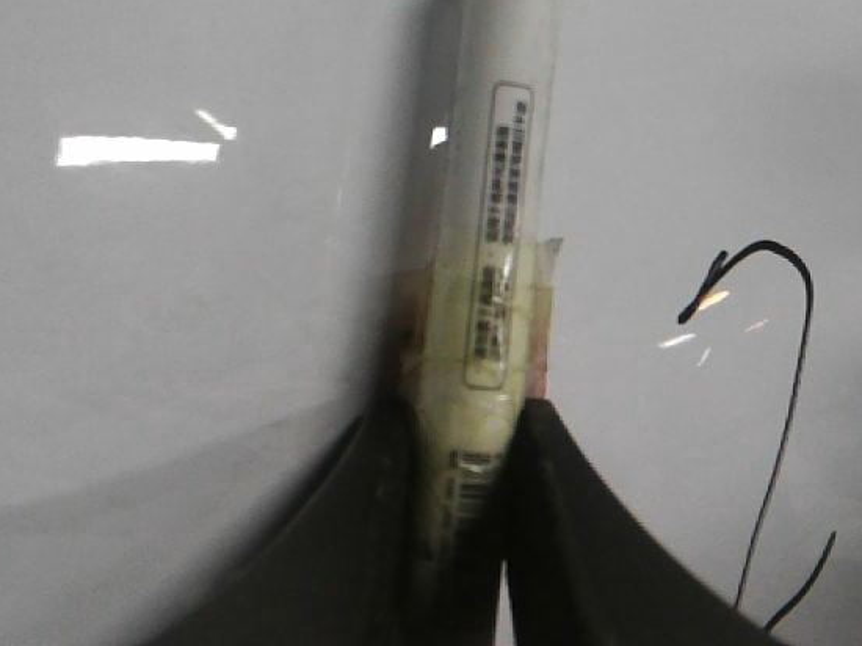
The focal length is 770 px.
Please give the horizontal and the vertical move that line up the jaws with the taped white marker at (502, 207). Measure in millimetres. Format: JSON Use signs: + is right and down.
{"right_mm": 5, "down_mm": -42}
